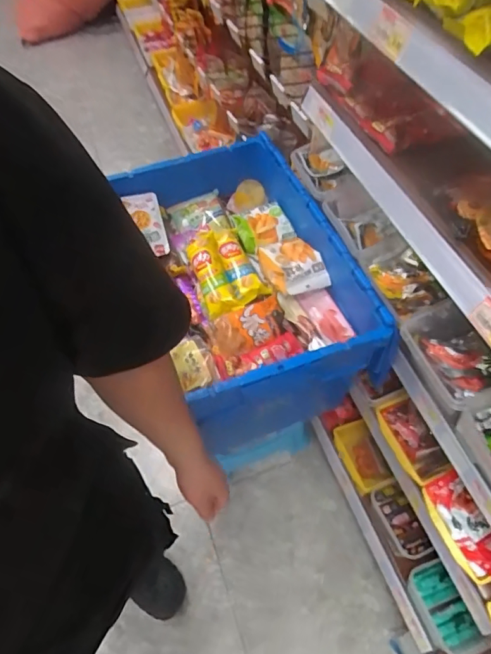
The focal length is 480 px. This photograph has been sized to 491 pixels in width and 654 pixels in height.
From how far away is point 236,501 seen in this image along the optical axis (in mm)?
1351

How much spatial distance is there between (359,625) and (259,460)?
1.554 feet

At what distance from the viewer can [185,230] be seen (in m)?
1.075

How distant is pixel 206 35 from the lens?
1806 millimetres

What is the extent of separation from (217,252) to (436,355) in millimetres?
461

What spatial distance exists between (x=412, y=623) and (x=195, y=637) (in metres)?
0.515

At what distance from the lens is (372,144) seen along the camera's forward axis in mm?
762

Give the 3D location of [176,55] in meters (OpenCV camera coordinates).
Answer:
(-0.296, -1.158, 2.048)

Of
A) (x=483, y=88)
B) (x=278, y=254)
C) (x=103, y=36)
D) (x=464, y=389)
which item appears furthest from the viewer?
(x=103, y=36)

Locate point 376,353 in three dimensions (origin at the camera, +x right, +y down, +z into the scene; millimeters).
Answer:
(221, 44, 808)

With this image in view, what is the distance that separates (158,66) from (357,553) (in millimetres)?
2096

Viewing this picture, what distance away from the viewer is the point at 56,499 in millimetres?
361

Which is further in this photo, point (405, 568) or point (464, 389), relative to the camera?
point (405, 568)

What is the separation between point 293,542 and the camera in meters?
1.318

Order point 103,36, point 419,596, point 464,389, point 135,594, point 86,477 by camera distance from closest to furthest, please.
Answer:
point 86,477, point 464,389, point 419,596, point 135,594, point 103,36

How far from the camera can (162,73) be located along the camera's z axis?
2.137m

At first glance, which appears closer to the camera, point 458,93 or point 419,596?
point 458,93

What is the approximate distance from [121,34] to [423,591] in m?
2.678

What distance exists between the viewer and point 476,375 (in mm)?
726

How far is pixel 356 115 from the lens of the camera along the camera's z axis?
2.560ft

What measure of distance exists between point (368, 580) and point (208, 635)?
423mm

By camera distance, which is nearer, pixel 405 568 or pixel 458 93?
pixel 458 93

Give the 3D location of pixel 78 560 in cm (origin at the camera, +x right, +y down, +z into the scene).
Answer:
(-15.1, 21.2, 43.5)
